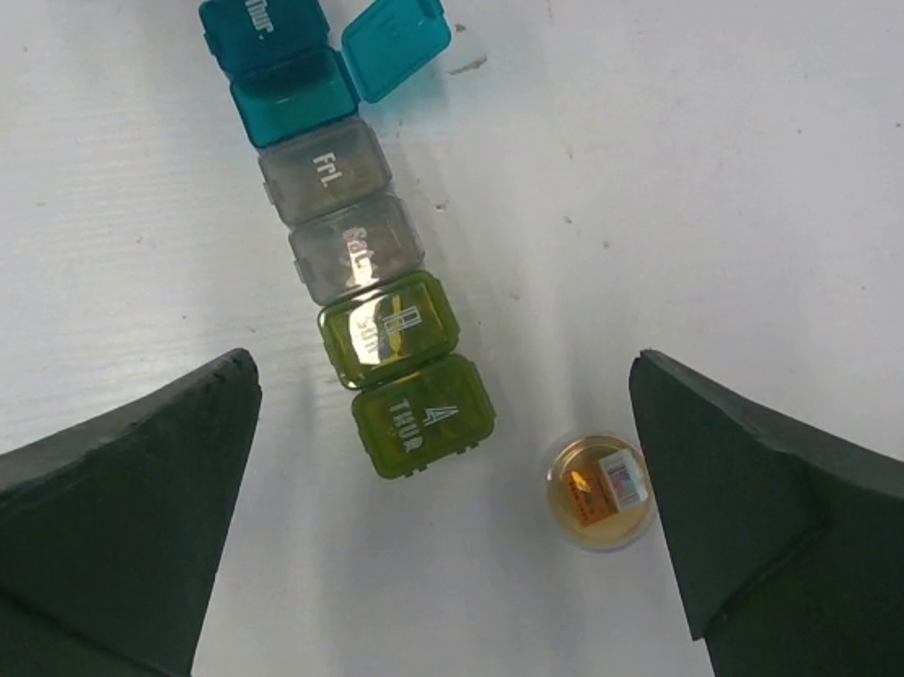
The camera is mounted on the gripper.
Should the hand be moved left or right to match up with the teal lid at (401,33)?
left
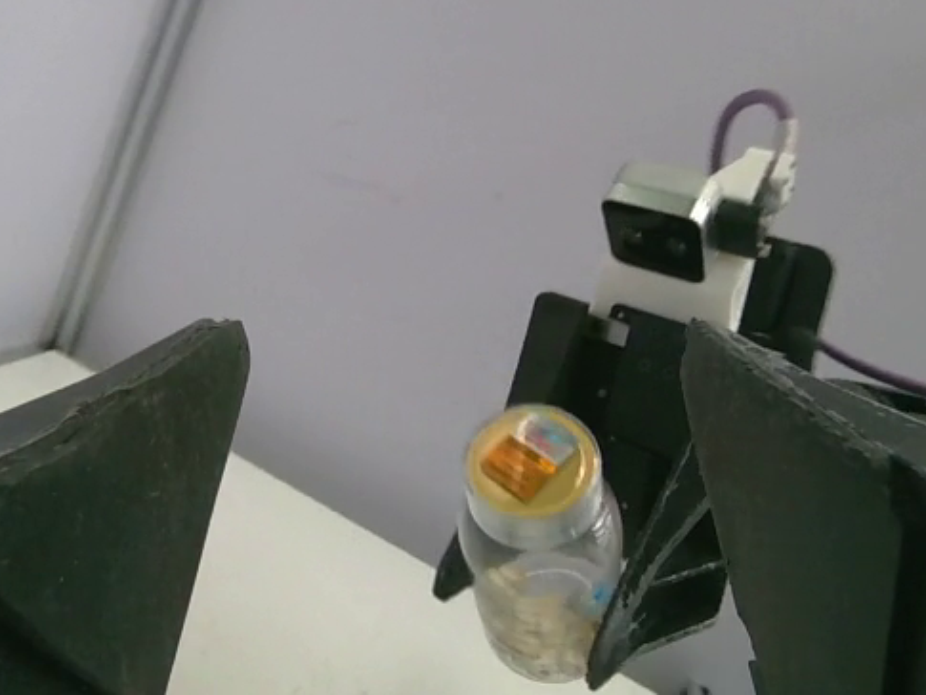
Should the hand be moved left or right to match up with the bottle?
right
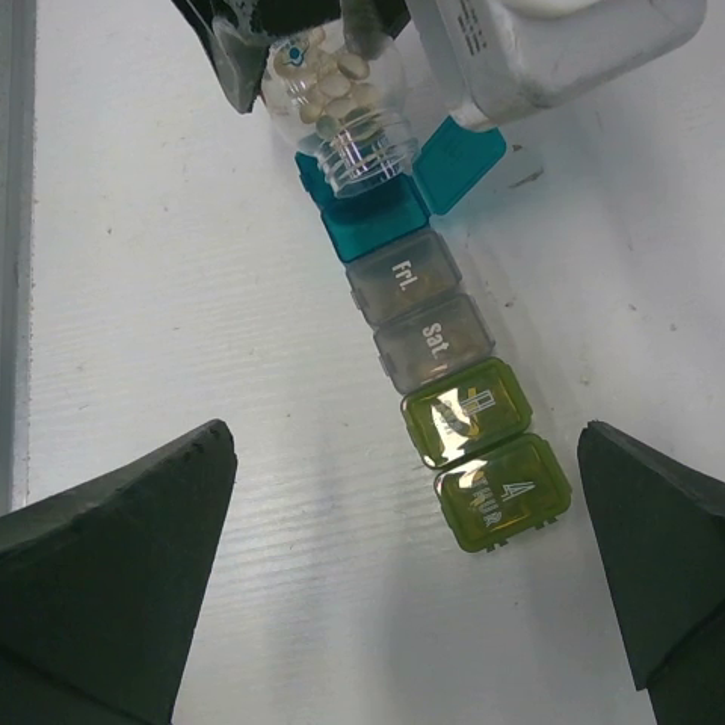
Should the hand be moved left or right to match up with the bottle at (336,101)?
left
